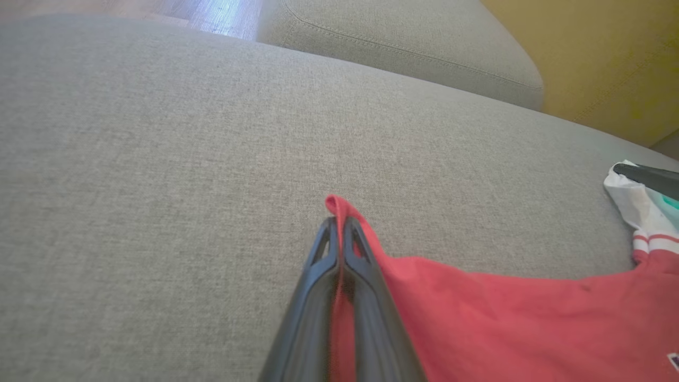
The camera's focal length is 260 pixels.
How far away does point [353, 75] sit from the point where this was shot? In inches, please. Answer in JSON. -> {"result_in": 9.1}
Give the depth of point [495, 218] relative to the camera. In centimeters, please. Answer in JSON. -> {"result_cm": 16.4}
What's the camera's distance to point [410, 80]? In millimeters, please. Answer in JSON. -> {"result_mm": 254}
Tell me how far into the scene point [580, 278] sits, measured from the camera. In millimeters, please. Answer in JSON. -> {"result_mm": 155}
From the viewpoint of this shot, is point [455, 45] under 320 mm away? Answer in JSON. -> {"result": false}
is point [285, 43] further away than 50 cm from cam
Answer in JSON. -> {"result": false}
